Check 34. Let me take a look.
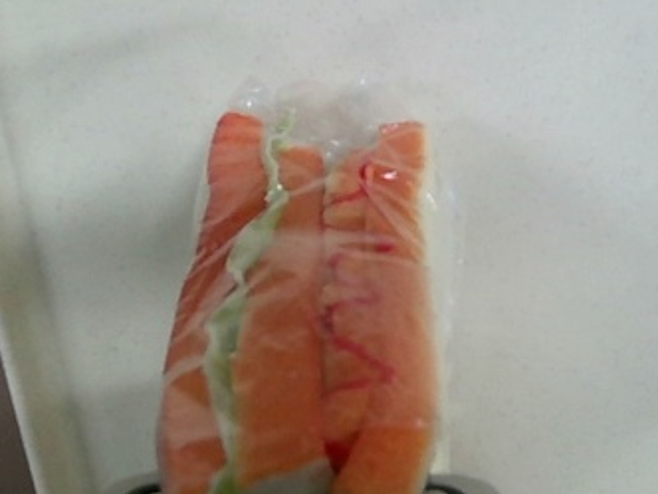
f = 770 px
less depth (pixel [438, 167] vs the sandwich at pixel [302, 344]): The sandwich at pixel [302, 344]
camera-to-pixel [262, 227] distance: 13.8 centimeters
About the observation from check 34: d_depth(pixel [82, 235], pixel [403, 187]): 7.7 centimeters
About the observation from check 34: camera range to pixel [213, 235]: 14.3 centimeters
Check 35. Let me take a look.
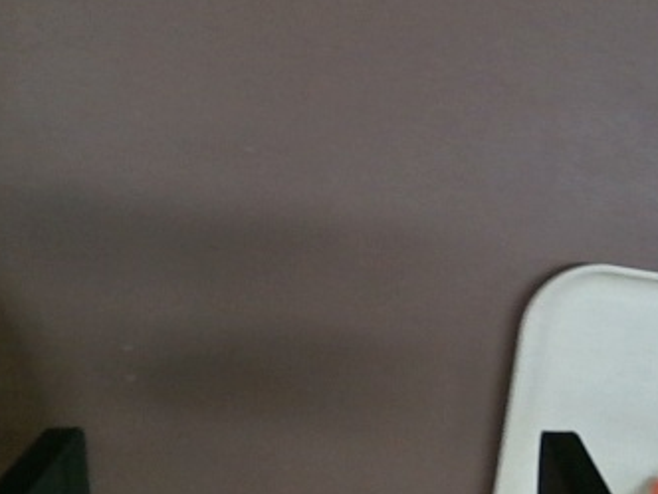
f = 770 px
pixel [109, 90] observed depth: 36.1 centimeters
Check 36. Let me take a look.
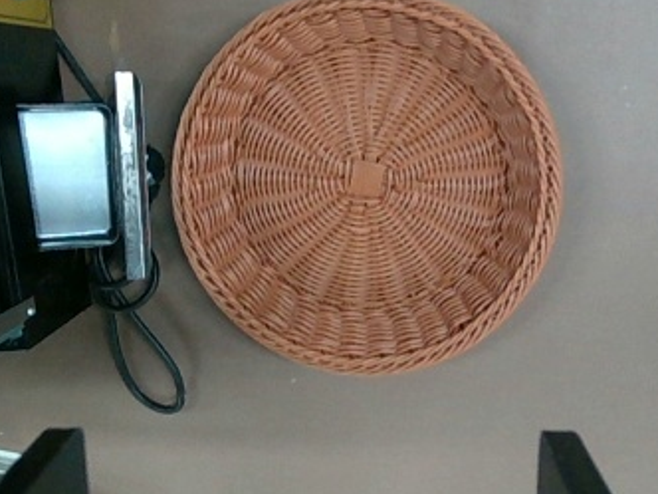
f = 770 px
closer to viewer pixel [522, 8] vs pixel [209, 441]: Pixel [522, 8]
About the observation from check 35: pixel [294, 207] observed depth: 35.5 centimeters
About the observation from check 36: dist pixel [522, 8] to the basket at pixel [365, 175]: 17.9 centimeters
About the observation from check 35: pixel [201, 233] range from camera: 36.2 centimeters
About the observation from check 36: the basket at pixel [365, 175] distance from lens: 60.7 centimeters
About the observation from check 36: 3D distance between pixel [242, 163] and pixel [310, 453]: 26.1 centimeters
